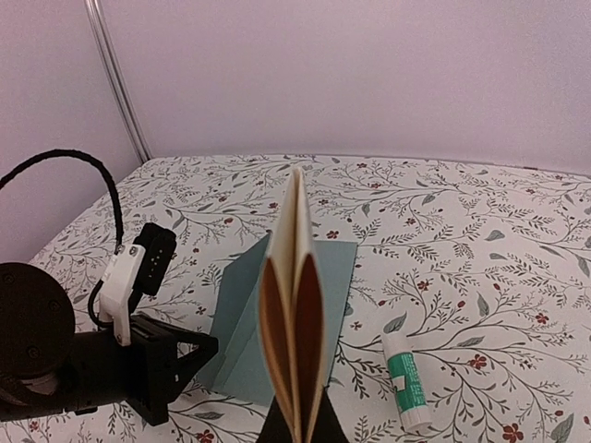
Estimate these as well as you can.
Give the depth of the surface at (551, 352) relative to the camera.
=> 211mm
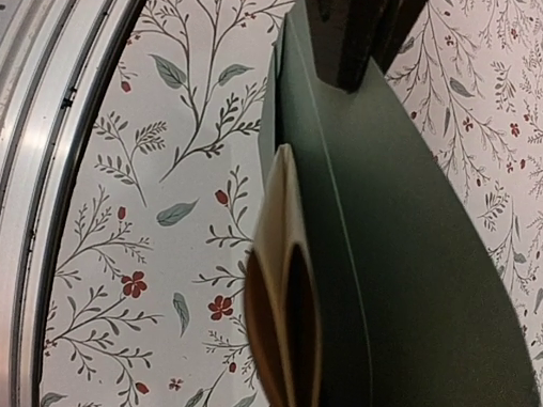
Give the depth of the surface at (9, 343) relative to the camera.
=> 207mm
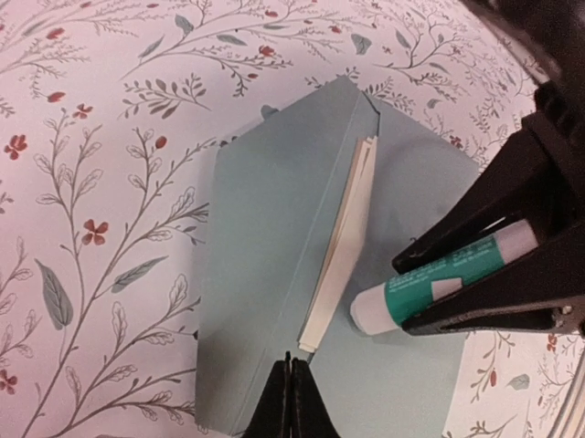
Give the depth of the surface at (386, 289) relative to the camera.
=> 125mm
